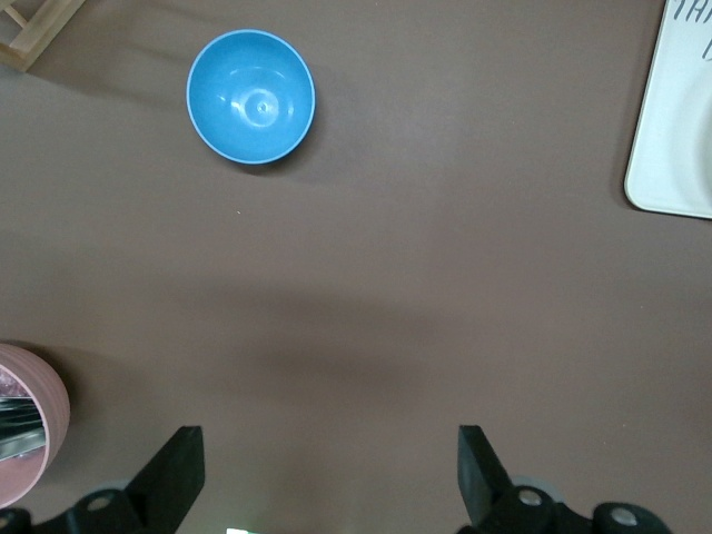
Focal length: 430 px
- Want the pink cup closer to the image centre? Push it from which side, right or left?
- Left.
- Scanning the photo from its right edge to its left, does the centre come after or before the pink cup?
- Before.
